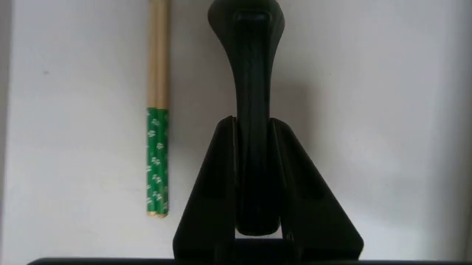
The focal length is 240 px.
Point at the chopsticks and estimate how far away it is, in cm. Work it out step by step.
Pixel: (157, 110)
Endpoints: (147, 108), (167, 108)
Apparent size = 167 - 147 = 20 px
True size ≈ 1.3 cm
Distance from the camera = focal length · true size / apparent size = 240 · 1.3 / 20 = 15.6 cm
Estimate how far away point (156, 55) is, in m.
0.165
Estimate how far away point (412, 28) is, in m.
0.163
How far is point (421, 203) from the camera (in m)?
0.163
